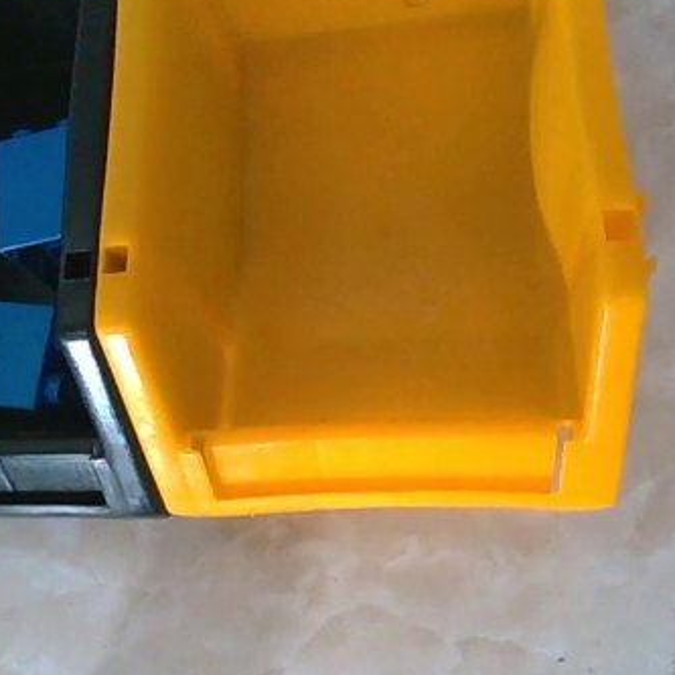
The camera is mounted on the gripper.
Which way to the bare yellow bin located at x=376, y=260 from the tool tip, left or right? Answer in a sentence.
To bring the tool in line with the bare yellow bin located at x=376, y=260, nudge it right.
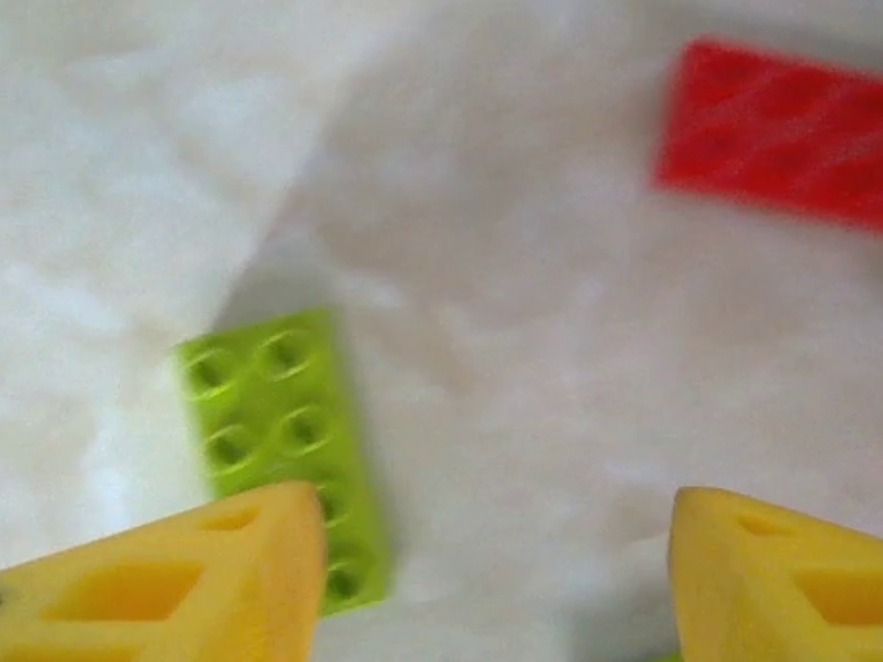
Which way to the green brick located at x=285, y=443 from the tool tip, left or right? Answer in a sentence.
To bring the tool in line with the green brick located at x=285, y=443, nudge it left.
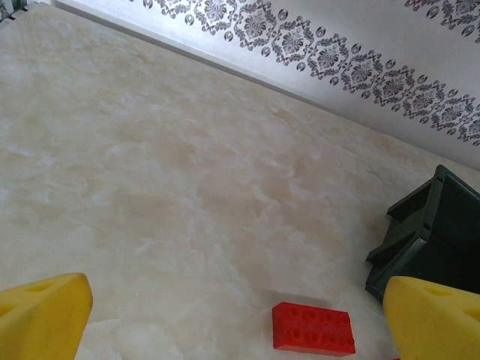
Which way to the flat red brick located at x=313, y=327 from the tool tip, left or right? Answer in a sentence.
To bring the tool in line with the flat red brick located at x=313, y=327, nudge it right.
